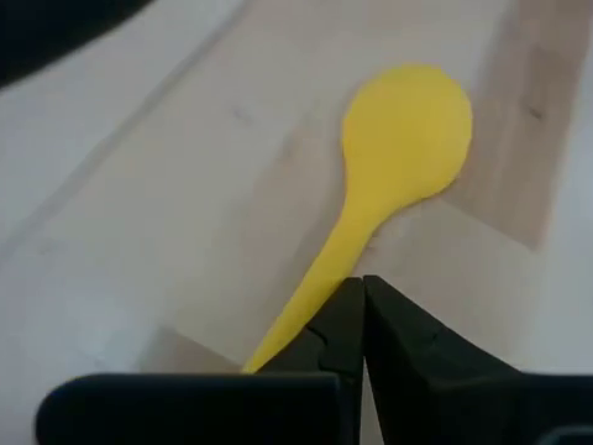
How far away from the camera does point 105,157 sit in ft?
0.311

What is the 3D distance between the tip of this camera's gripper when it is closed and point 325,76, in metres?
0.061

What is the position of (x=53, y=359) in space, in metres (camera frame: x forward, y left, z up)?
(0.078, 0.045, -0.026)

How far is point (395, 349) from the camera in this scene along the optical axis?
6.9cm

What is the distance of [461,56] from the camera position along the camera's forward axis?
0.116m

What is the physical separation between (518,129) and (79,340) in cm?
11.8

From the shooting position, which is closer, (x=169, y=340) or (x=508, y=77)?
(x=169, y=340)

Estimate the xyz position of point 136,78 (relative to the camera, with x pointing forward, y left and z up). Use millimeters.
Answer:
(104, 40, 36)

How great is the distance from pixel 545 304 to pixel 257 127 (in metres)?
0.082

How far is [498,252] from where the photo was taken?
95 millimetres

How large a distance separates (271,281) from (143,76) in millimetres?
62

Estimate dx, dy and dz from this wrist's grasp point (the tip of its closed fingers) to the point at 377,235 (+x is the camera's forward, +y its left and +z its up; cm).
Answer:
(-1.3, -0.2, 1.7)

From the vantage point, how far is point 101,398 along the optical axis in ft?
0.118

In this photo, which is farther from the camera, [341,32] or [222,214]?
[341,32]

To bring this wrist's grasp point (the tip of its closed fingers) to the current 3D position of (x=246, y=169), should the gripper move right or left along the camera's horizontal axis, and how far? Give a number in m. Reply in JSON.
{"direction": "left", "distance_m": 0.030}

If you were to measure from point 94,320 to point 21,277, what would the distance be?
17mm

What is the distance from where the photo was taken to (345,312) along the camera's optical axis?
8.1cm

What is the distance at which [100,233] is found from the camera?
0.087 m

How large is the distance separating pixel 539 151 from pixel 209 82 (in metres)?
0.091

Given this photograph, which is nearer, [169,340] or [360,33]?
[169,340]

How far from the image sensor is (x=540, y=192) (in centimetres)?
10.1

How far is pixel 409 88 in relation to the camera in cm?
10.9

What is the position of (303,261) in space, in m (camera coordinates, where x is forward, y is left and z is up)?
(0.090, -0.002, -0.009)

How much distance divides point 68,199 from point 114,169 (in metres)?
0.011
